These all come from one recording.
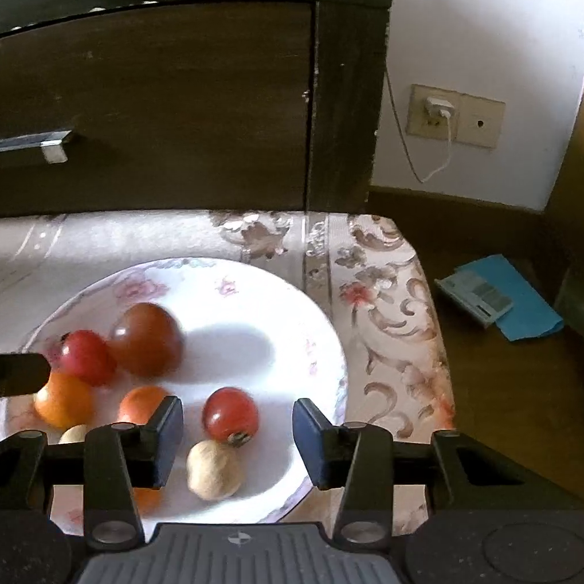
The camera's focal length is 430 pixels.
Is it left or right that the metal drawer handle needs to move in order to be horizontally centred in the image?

Right

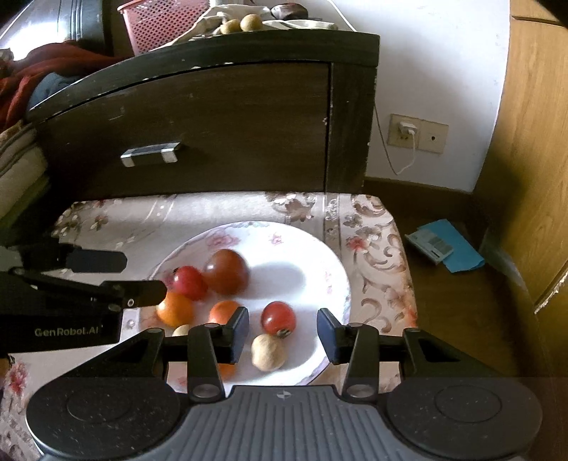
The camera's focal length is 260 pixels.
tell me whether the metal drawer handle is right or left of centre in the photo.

Left

